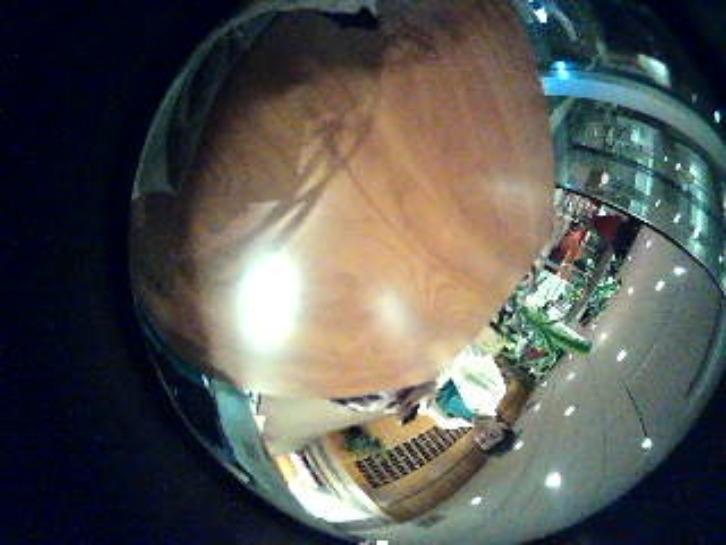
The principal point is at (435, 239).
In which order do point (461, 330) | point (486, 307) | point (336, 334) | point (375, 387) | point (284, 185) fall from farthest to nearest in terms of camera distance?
1. point (486, 307)
2. point (461, 330)
3. point (375, 387)
4. point (336, 334)
5. point (284, 185)

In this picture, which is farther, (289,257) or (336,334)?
(336,334)

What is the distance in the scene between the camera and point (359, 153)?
99 millimetres

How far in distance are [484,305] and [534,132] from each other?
1.126 feet

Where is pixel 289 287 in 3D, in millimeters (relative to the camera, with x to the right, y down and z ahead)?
(-113, 37, 103)

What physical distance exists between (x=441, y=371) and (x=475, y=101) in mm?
608

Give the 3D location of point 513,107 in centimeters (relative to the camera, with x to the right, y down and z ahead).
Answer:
(9.3, -15.7, 15.9)

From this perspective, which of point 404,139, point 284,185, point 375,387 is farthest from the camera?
point 375,387

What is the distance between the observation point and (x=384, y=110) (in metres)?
0.094

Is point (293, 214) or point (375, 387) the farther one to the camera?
point (375, 387)

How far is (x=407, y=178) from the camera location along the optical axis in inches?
5.04

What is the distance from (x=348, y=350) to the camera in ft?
0.558

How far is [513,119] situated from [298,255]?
256 mm

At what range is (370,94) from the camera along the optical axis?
8.3 cm

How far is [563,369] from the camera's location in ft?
12.391

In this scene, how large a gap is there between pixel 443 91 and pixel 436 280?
196mm

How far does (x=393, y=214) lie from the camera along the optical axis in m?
0.135

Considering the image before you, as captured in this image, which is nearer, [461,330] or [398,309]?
[398,309]

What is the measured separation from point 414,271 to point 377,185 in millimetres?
97

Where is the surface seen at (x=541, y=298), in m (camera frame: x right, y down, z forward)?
(2.622, 1.457, 3.694)

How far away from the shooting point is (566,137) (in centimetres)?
63.4

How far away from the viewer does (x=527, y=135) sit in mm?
195

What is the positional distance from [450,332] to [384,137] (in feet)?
1.114
